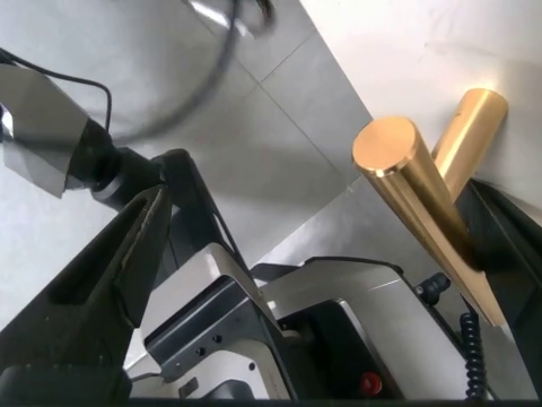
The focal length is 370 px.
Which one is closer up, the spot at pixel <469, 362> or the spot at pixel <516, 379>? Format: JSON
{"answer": "spot at pixel <469, 362>"}
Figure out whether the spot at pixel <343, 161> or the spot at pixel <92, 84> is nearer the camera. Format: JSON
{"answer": "spot at pixel <92, 84>"}
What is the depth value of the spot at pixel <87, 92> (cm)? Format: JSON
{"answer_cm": 59.7}
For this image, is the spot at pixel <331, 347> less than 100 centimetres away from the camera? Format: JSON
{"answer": true}
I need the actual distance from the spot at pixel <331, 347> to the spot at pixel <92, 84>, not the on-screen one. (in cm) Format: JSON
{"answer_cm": 55.8}
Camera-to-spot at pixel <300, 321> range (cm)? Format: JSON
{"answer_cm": 61.1}
